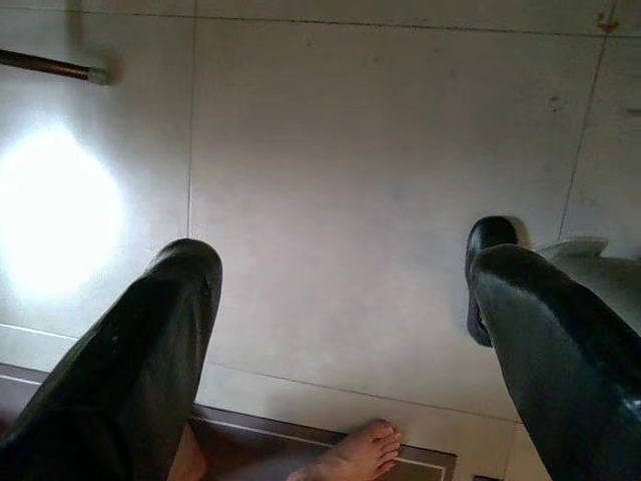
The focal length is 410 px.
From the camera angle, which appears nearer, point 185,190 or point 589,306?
point 589,306

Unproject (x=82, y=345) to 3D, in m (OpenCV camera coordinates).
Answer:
(-0.038, 0.016, 0.064)

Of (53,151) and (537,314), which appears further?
(53,151)

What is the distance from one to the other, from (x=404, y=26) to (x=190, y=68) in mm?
332

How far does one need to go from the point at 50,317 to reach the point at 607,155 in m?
0.986

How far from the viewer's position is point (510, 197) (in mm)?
597

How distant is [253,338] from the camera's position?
704 mm

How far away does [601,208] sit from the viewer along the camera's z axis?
1.938 ft

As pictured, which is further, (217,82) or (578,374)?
(217,82)

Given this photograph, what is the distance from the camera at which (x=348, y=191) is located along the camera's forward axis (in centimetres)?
62.9

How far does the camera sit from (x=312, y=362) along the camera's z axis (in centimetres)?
69.7

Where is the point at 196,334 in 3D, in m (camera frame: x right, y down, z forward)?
(-0.025, 0.019, 0.082)

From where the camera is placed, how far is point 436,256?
625mm

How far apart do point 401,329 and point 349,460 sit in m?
0.214

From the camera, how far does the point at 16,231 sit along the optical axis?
743 millimetres

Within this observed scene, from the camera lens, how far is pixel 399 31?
577 millimetres

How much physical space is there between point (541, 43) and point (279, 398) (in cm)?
68.7

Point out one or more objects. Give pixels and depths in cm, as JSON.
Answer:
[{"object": "tiled floor", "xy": [381, 180], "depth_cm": 61.9}]
